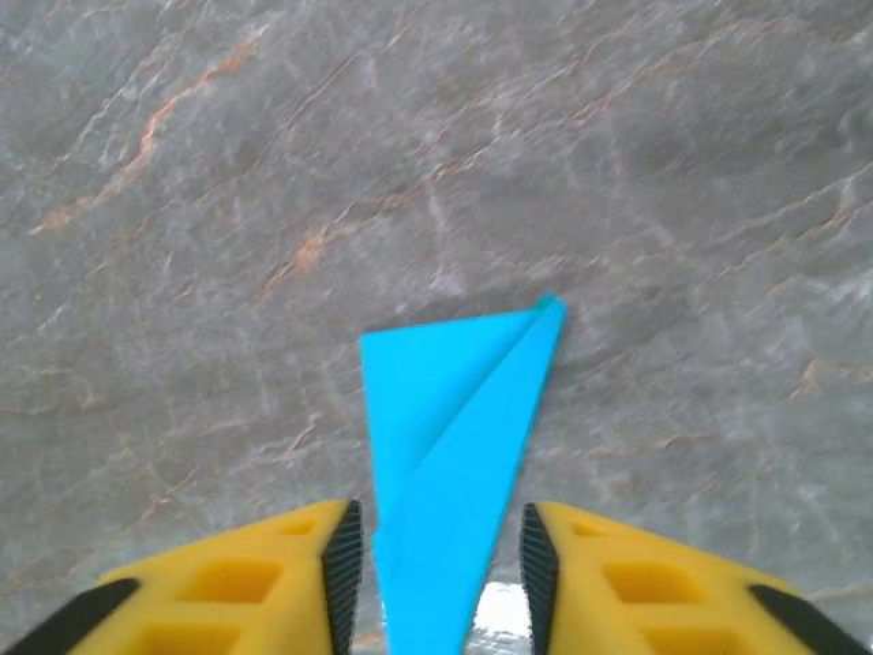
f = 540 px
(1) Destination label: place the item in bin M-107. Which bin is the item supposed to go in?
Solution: The item should go in bin M-107.
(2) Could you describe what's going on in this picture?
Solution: A bright blue, folded piece of what looks like paper or cloth lies on a dark grey, marble-patterned surface with white and rusty-orange veins. Two yellow gripper fingers with dark tips reach in from the bottom of the view, one on either side of it.
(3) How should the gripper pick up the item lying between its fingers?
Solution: Pinch it gently, avoiding creases.
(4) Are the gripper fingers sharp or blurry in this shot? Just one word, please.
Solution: Blurry
